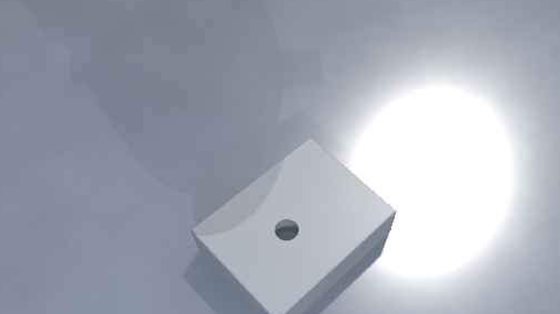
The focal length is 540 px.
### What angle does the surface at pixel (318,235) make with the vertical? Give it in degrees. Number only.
90

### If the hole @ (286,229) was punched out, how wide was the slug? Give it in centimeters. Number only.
1.0

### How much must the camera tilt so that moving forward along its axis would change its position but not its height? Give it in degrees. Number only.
56

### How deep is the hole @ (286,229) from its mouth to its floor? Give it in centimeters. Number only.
1.2

